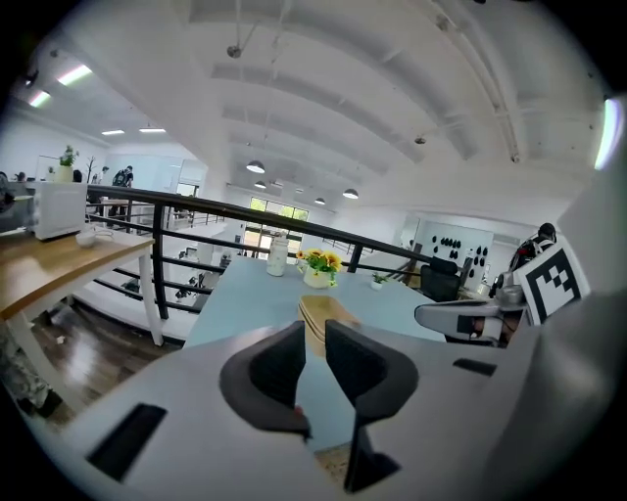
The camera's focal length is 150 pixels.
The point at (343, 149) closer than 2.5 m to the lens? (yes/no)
no
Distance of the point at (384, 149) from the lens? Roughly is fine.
approximately 3.4 m
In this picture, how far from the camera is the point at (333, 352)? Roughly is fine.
approximately 0.1 m
